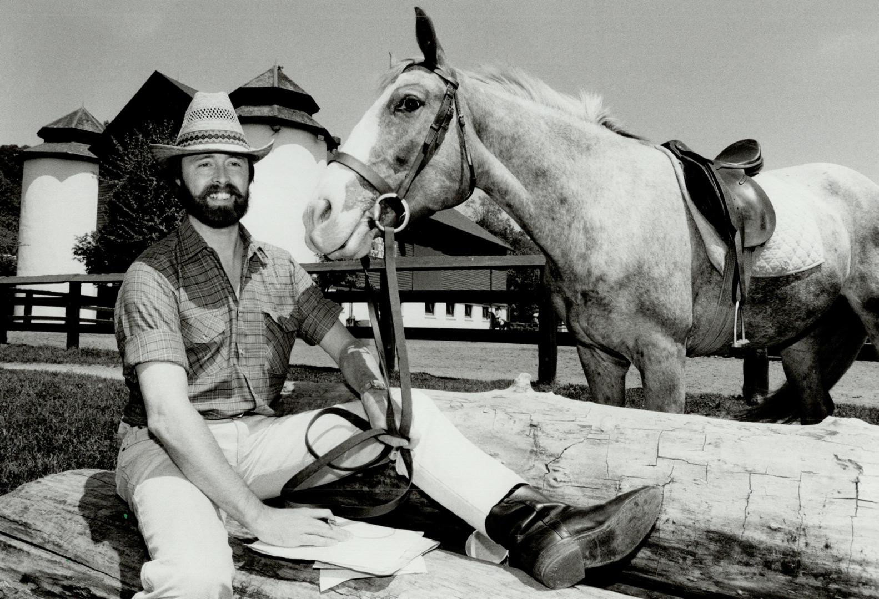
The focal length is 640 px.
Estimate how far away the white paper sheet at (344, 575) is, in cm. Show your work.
Edges: (318, 577), (424, 558)
Actual size ≈ 30.4 cm
Size in pixels = √((424 - 318)² + (577 - 558)²) = 108 px
Distance = focal length · actual size / size in pixels = 640 · 30.4 / 108 = 180.1 cm
